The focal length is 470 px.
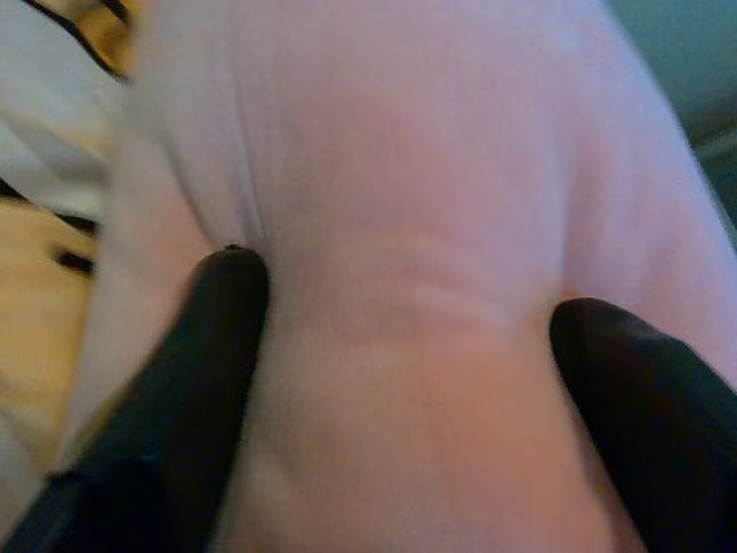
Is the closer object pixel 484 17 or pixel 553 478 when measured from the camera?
pixel 553 478

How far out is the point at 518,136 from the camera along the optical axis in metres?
0.095

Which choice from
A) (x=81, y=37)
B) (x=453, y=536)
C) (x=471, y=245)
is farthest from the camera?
(x=81, y=37)

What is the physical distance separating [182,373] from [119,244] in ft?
0.178

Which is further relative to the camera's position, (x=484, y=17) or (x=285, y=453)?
(x=484, y=17)

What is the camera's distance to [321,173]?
8.9cm

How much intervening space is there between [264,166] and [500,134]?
0.155ft

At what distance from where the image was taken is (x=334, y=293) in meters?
0.082

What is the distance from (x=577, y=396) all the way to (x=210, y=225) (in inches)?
3.13

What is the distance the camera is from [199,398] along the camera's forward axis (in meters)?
0.065

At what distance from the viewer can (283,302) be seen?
86 mm

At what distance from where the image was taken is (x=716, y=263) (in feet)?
0.345

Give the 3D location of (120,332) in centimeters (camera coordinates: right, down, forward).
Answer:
(-5.2, 1.1, 9.7)

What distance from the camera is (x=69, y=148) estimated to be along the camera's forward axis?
139 millimetres

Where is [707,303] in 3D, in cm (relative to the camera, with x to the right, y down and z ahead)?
(7.4, 0.6, 10.3)

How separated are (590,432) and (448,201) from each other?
0.155 ft

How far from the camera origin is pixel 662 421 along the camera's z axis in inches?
2.66

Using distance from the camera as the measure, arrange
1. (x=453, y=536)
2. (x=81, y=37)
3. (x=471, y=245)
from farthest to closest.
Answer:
(x=81, y=37) > (x=471, y=245) > (x=453, y=536)

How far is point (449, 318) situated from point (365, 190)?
2.7 centimetres

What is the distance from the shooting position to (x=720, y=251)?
0.106 m

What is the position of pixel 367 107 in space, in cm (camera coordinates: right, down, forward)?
(-0.1, -3.2, 8.8)

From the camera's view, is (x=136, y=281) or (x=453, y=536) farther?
(x=136, y=281)

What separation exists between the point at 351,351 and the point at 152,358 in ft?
0.096
